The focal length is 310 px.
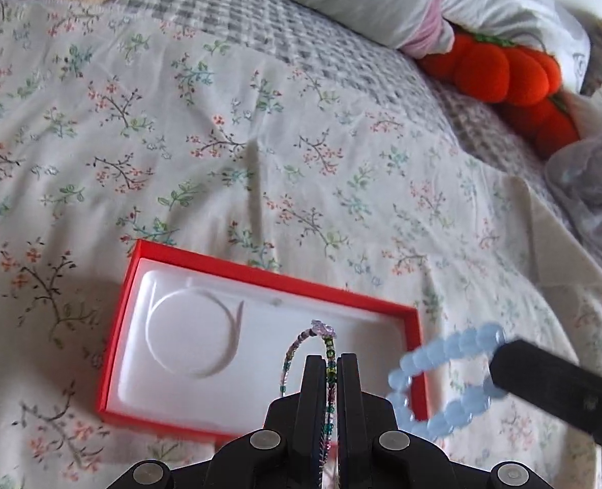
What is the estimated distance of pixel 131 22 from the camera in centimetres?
31.4

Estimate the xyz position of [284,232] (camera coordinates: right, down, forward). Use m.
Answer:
(-0.013, -0.010, 0.301)

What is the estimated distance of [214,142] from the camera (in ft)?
1.146

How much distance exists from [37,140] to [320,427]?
0.311 m

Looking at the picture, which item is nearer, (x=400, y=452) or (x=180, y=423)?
(x=400, y=452)

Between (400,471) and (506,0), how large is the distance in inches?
37.47

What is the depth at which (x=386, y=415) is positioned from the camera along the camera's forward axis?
85 millimetres

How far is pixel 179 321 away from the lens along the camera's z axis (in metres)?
0.195

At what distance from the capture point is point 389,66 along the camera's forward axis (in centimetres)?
59.1

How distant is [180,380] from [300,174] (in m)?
0.247

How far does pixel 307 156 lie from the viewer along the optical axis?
1.304 ft

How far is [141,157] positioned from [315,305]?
7.91 inches

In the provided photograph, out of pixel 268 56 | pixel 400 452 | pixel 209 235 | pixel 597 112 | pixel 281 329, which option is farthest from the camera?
pixel 597 112

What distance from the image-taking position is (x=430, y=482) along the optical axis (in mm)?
57

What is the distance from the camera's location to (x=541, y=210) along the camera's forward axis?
488 millimetres

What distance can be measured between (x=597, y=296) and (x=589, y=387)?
1.682 feet

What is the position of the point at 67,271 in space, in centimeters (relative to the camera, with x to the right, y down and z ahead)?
(-15.0, 1.5, 20.6)

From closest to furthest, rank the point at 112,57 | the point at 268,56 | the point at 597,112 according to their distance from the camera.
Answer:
the point at 112,57, the point at 268,56, the point at 597,112

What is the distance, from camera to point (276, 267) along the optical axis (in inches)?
10.91

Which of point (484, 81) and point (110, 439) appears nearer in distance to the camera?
point (110, 439)

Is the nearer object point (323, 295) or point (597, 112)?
point (323, 295)

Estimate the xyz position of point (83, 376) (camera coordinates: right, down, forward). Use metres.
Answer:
(-0.127, 0.074, 0.180)

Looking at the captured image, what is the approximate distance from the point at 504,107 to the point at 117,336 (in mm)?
858
